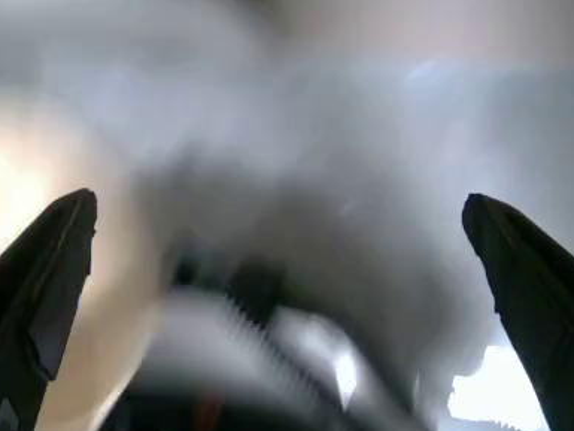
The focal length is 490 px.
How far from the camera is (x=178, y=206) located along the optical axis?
2.506ft

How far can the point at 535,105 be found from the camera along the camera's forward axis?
2.105 feet

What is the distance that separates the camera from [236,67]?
0.719 m

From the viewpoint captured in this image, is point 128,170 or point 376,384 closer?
point 376,384

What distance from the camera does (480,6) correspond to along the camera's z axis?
52.1 centimetres

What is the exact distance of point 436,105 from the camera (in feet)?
2.187

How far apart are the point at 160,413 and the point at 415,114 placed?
49.1 cm

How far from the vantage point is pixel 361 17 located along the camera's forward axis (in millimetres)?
549

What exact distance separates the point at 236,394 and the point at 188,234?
324mm

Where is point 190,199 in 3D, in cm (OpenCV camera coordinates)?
(-15.3, -2.6, 75.8)

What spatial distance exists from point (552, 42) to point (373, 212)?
0.948 feet

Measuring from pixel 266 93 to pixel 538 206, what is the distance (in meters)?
0.393

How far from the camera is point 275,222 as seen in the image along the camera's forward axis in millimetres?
729

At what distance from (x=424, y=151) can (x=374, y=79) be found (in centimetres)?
11.8

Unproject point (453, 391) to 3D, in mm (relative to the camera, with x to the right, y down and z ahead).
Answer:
(228, 242, 691)

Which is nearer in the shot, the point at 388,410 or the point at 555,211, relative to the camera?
the point at 388,410

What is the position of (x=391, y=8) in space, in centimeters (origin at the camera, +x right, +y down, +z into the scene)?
(11.1, -22.4, 53.9)

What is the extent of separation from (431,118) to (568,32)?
19.0 cm

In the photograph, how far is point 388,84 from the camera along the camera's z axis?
0.677 meters

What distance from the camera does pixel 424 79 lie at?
2.188 feet

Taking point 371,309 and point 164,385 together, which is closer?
point 164,385
